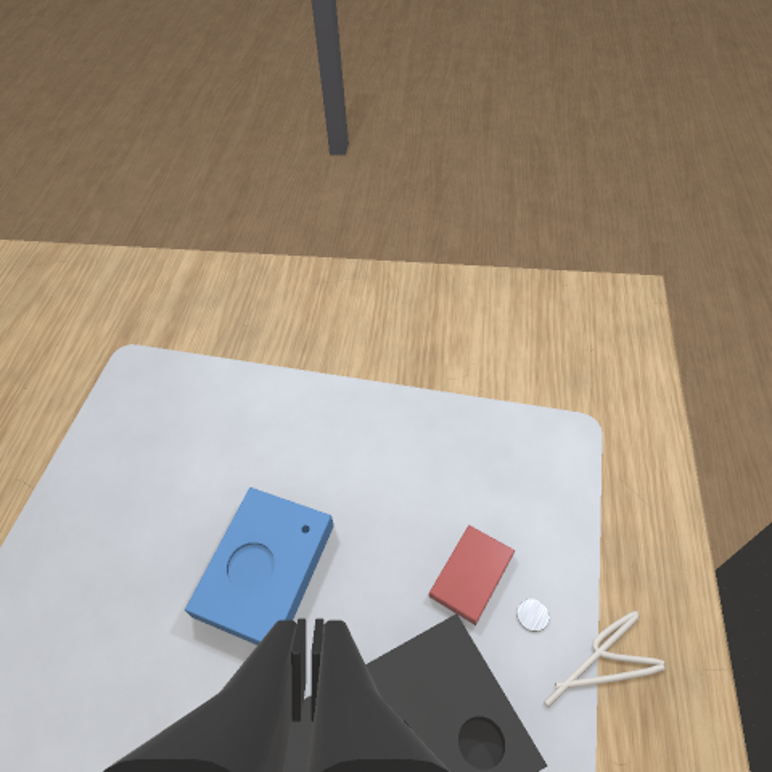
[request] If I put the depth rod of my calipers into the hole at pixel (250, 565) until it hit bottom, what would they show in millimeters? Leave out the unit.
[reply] 4
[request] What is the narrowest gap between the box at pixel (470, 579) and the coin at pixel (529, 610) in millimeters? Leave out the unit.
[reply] 18
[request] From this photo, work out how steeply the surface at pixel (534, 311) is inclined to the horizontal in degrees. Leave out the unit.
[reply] 0
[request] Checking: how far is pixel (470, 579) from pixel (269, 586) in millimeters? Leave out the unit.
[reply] 134
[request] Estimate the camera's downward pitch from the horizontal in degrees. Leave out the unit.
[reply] 55
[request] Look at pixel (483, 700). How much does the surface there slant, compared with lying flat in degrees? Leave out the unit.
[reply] 0
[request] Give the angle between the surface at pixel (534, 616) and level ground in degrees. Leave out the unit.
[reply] 0
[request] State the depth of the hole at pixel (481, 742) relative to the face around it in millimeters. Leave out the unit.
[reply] 13
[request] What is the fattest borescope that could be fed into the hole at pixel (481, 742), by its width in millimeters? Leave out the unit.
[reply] 24
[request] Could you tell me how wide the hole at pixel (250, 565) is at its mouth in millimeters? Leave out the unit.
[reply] 33
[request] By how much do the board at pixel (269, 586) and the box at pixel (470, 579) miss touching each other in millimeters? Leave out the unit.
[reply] 80
